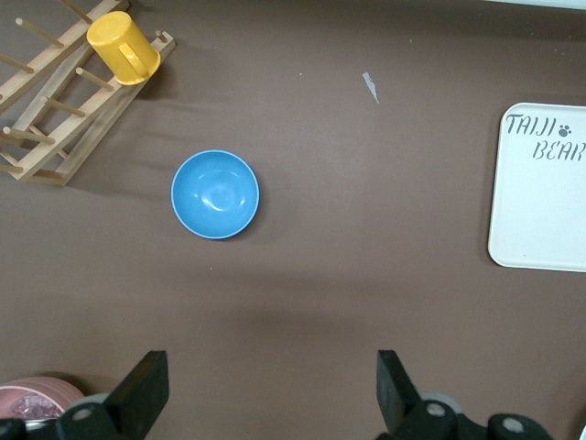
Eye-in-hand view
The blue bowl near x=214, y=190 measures 13.4 centimetres across.
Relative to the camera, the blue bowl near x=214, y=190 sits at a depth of 57.6 centimetres.
